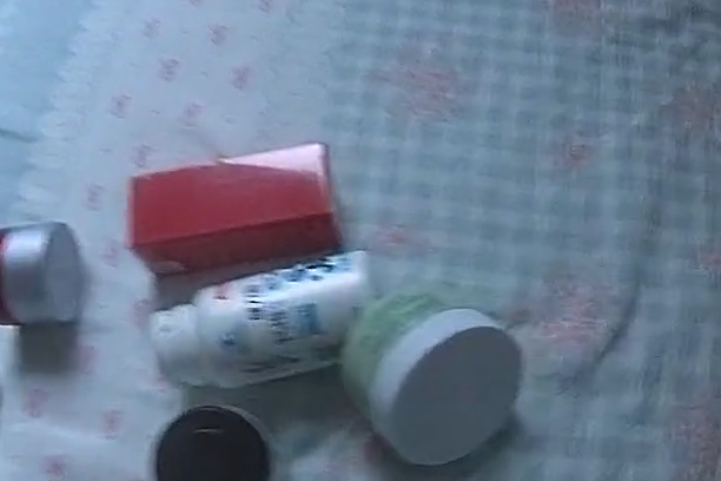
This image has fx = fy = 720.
the white bottle at (273, 324) measured length ... 98 mm
the white bottle at (273, 324) measured width ... 46 mm
